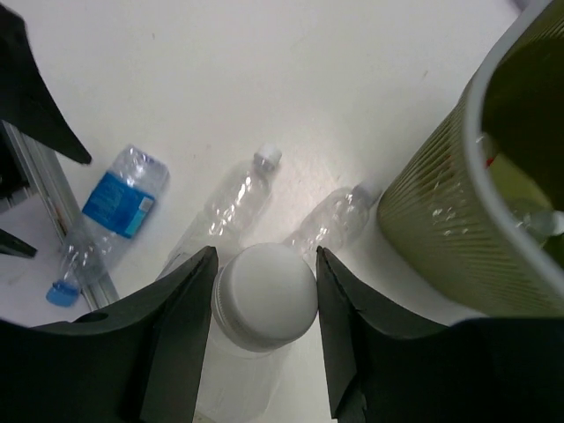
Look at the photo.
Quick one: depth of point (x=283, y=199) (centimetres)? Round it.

Around 47 centimetres

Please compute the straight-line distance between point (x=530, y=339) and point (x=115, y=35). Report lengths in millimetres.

Around 634 millimetres

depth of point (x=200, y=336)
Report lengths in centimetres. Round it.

Around 11 centimetres

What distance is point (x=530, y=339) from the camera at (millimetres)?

Around 32 millimetres

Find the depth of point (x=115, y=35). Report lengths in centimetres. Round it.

Around 52 centimetres

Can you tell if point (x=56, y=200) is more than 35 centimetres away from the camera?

Yep

